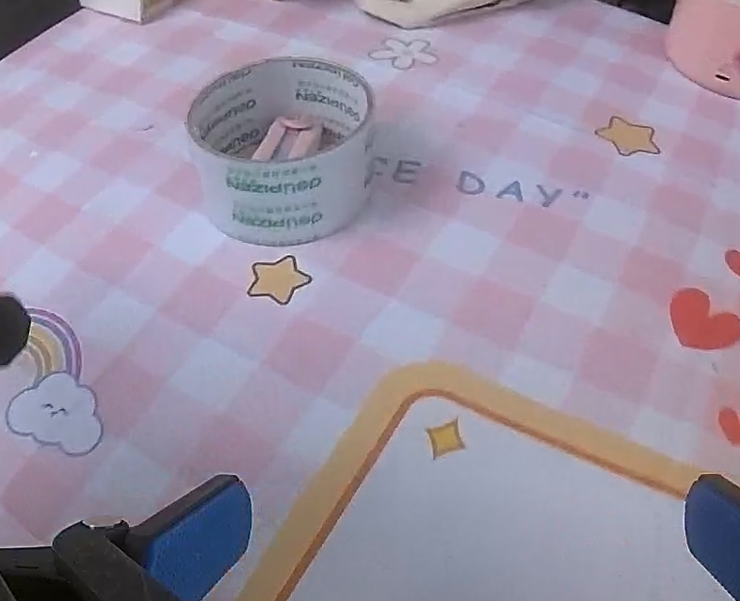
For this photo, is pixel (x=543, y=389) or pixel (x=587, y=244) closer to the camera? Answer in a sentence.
I'd say pixel (x=543, y=389).
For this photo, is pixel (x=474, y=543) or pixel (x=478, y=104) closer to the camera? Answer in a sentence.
I'd say pixel (x=474, y=543).
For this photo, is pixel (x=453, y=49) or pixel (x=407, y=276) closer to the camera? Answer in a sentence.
I'd say pixel (x=407, y=276).
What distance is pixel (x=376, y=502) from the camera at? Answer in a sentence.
I'd say 0.226 m.
